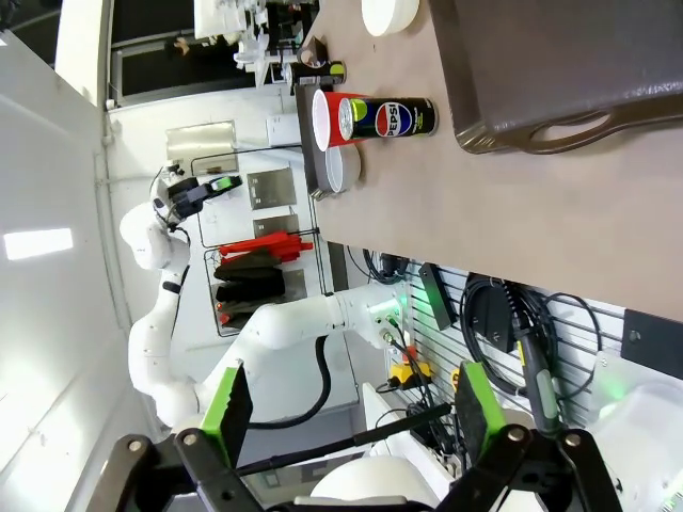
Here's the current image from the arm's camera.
Point (235, 208) is at a depth of 4.27 meters.
From the viewpoint, point (282, 271) is farther than point (636, 46) by approximately 4.38 meters.
Looking at point (102, 406) and point (50, 328), the camera sits closer to point (50, 328).
From the lens, point (551, 277) is about 0.32 meters away.
In this image, the depth of point (289, 282) is roughly 4.57 meters.
